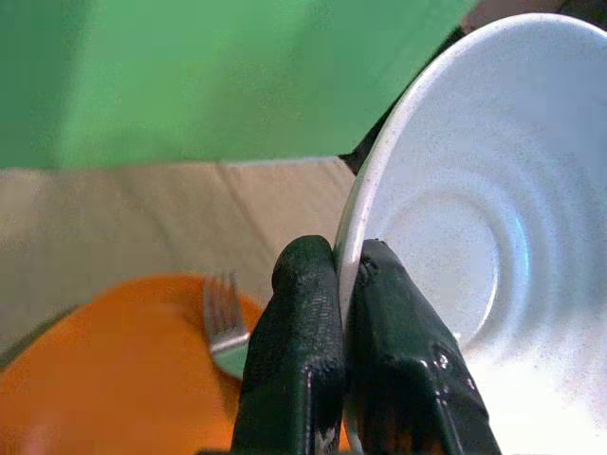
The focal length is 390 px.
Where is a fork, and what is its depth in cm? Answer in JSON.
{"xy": [227, 318], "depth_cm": 26.0}
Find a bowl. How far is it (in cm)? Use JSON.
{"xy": [473, 238], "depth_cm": 14.5}
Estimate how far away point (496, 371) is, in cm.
14.7
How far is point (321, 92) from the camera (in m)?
0.366
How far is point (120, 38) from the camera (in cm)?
20.8
